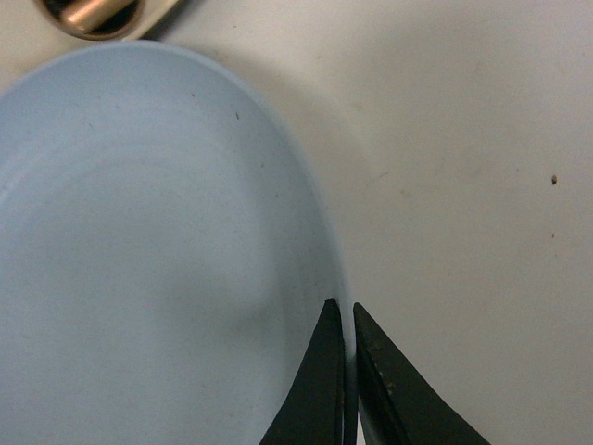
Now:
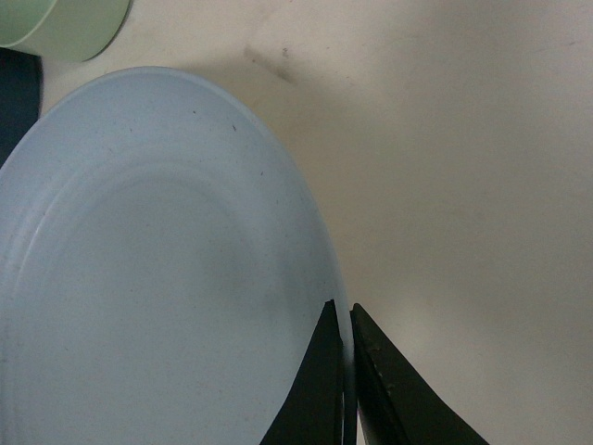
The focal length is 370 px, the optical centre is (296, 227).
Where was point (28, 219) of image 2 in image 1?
out of view
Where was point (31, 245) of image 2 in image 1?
out of view
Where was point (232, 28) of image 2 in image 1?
out of view
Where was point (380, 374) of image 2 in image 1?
on the gripper
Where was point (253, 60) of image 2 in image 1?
out of view
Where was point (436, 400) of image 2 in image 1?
on the gripper
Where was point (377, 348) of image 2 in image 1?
on the gripper
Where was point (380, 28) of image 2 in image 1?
out of view
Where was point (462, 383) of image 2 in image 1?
out of view
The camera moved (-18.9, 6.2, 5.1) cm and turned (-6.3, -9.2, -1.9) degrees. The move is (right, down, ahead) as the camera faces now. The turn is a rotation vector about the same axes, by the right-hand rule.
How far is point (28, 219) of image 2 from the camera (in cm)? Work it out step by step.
In image 1: out of view, so can't triangulate
Estimated depth ~ 18.7 cm
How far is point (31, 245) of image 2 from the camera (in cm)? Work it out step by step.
In image 1: out of view, so can't triangulate
Estimated depth ~ 19.0 cm
